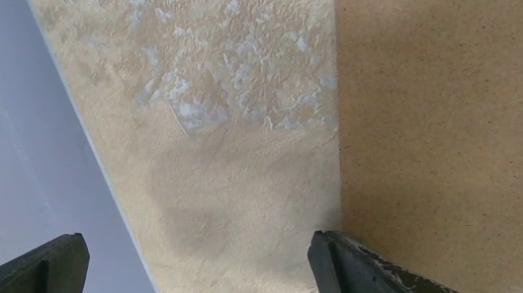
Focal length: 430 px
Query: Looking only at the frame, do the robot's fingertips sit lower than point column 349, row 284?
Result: no
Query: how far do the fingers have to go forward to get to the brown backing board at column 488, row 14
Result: 0.019 m
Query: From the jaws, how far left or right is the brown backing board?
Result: 0.074 m right
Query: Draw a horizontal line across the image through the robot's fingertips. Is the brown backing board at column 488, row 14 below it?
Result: no
